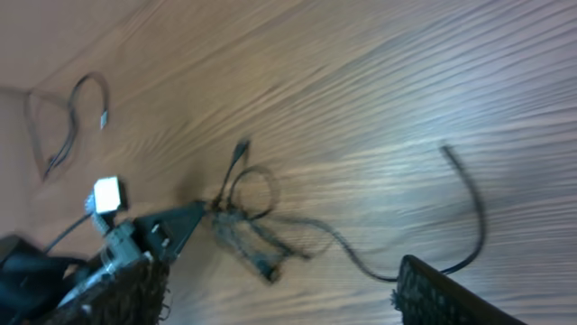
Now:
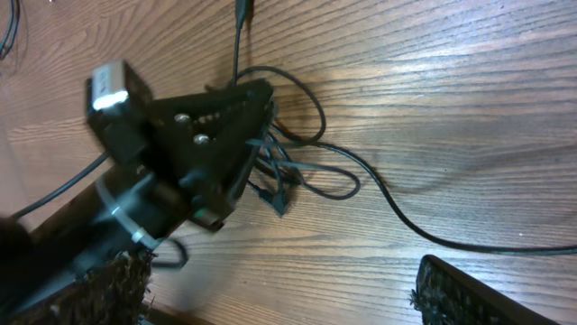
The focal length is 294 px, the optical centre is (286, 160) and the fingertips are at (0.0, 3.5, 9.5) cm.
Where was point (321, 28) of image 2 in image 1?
[293, 141]
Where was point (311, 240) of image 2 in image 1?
[297, 297]
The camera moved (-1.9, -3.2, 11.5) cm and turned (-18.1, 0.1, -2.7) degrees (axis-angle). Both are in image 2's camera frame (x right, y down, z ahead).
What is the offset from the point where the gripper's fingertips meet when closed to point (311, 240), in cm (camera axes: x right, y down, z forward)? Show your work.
Match in image 1: (297, 297)
Lens distortion: small
Without the rotation = (297, 297) rotated by (18.1, -0.1, 2.7) degrees = (292, 196)
Disparity in y = 196 - 240 = -44 px
Pixels from centre = 196 - 160 = 36 px
Depth = (focal length · move down - pixels from centre · move ahead) / disparity = (294 · (-3.2) - 36 · 11.5) / (-44) = (-940.8 - 414) / (-44) = -1354.8 / (-44) = 30.8 cm
Right of the camera = (x - centre x) · depth / focal length = (311 - 286) · 30.8 / 294 = 2.6 cm
Down from the camera = (y - centre y) · depth / focal length = (240 - 160) · 30.8 / 294 = 8.4 cm
From the fingertips = (right, down, depth) - fingertips = (2.6, 8.4, 30.8) - (0.0, 3.5, 9.5) = (2.6, 4.9, 21.3) cm
Would closing now pinch that exact spot? no
